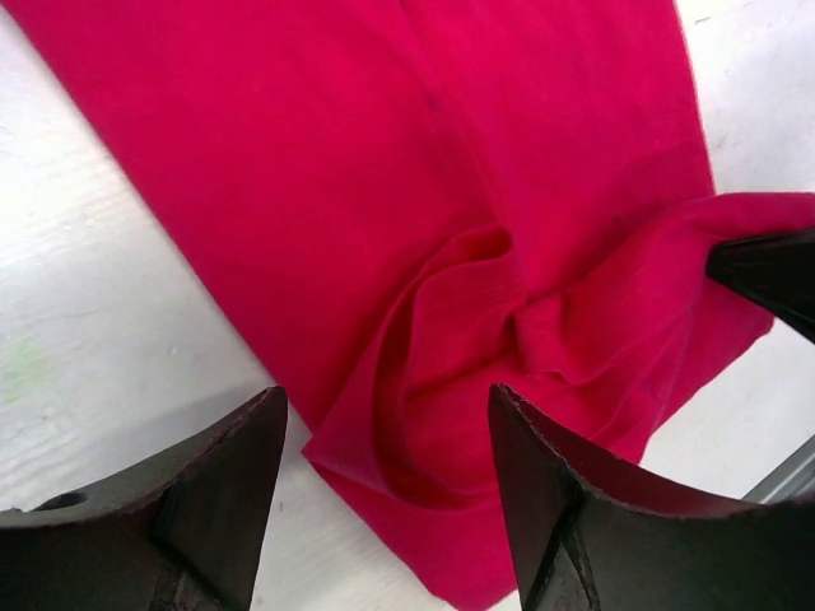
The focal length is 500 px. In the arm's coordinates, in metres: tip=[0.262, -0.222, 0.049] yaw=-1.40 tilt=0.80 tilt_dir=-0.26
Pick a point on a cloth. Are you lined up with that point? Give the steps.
Cloth: at (434, 200)
Spot straight below the gripper: (375, 381)
Gap right in the image ~ 0.030 m
Gap up in the image ~ 0.060 m
Image right, in the arm's axes = (cos(yaw), sin(yaw)) = (cos(-1.40), sin(-1.40)) = (0.170, -0.985)
Image up, in the arm's axes = (-sin(yaw), cos(yaw)) = (0.985, 0.170)
Move = gap right * image right + gap up * image up = 0.030 * (0.170, -0.985) + 0.060 * (0.985, 0.170) = (0.064, -0.019) m
Target = tip + move = (0.262, -0.222) + (0.064, -0.019) = (0.326, -0.241) m
Distance to move = sqrt(0.064**2 + (-0.019)**2) = 0.067 m
Lined up (within 0.02 m)? 0.067 >= 0.02, so no
